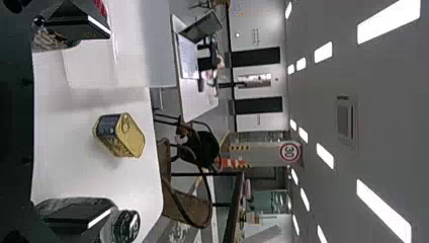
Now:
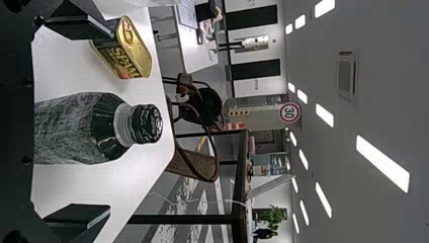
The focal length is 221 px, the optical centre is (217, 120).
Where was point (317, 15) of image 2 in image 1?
[316, 61]
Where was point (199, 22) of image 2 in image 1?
[201, 72]
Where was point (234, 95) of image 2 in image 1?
[236, 129]
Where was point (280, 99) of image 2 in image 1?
[282, 136]
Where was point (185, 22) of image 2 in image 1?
[187, 76]
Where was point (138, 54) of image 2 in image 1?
[132, 140]
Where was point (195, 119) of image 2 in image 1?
[193, 160]
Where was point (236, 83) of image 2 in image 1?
[238, 118]
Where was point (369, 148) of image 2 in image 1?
[370, 194]
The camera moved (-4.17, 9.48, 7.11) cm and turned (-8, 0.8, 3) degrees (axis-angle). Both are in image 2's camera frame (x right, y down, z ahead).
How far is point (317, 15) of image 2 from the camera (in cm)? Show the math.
Same point in image 1: (316, 61)
Lens distortion: small
Corrected for the turn = (316, 61) rotated by (8, -0.8, -3) degrees = (313, 22)
Disparity in y = 22 - 15 = 7 px, too small to triangulate
Depth ≈ 481.2 cm
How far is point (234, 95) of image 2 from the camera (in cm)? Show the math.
Same point in image 1: (236, 129)
Lens distortion: small
Corrected for the turn = (236, 129) rotated by (8, -0.8, -3) degrees = (233, 97)
Disparity in y = 97 - 95 = 2 px, too small to triangulate
Depth ≈ 830.7 cm
